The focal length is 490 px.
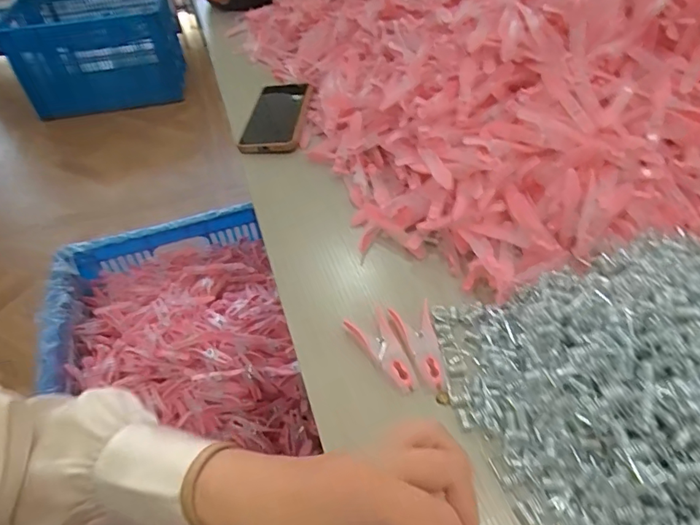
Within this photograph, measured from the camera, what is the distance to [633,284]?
0.347 metres

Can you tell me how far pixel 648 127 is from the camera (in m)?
0.451

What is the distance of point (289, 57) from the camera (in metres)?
0.756

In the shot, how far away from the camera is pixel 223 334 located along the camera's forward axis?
813 mm

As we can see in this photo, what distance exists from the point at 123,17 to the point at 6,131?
0.803m

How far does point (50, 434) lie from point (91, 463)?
42 millimetres

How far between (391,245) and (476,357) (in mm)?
147

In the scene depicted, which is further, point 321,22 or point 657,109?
point 321,22

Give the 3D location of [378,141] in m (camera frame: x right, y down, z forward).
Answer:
(0.032, -0.137, 0.558)

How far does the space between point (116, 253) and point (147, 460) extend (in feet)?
2.657

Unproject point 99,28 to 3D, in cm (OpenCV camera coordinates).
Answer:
(-108.9, -101.7, 213.6)

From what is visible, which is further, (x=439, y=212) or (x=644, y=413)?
(x=439, y=212)

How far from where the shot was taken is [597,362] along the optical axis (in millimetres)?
326

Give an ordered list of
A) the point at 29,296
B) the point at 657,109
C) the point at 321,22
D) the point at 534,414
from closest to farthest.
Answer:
the point at 534,414
the point at 657,109
the point at 321,22
the point at 29,296

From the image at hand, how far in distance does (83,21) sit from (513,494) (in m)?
2.488

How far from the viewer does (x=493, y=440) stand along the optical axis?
1.105ft

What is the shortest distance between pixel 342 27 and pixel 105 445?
600 mm

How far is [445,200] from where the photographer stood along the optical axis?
18.29 inches

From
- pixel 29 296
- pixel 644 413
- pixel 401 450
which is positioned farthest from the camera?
pixel 29 296

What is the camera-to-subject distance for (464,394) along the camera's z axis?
0.363 m

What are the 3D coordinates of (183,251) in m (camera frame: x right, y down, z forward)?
(-0.353, -0.024, 1.040)

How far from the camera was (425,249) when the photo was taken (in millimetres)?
468

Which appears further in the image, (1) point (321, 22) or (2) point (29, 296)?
(2) point (29, 296)
